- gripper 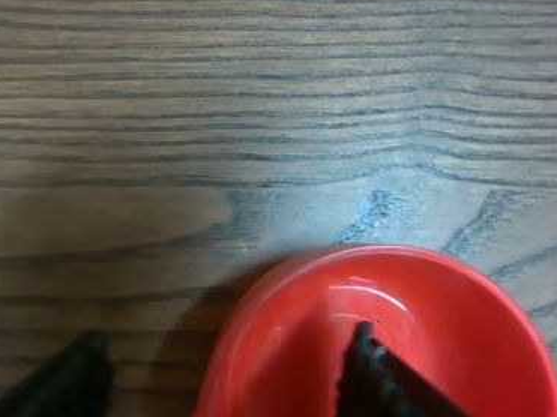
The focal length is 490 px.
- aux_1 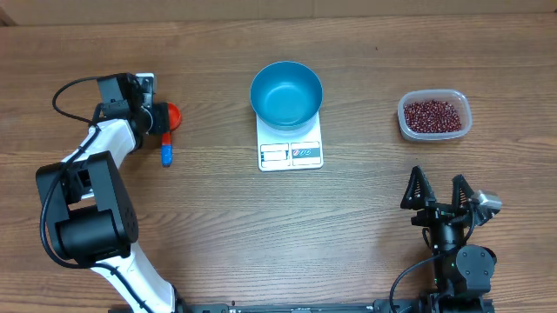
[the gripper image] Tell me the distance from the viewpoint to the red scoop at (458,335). 10.1 centimetres
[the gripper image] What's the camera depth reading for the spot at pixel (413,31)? 13.2 centimetres
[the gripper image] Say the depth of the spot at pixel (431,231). 12.6 centimetres
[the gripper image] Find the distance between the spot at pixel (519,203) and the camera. 13.0 centimetres
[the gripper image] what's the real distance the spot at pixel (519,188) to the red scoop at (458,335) 4.9 centimetres
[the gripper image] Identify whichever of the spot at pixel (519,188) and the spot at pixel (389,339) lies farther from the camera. the spot at pixel (519,188)
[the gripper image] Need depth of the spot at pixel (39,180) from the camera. 11.7 centimetres
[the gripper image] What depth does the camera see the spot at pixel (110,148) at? 12.0 centimetres
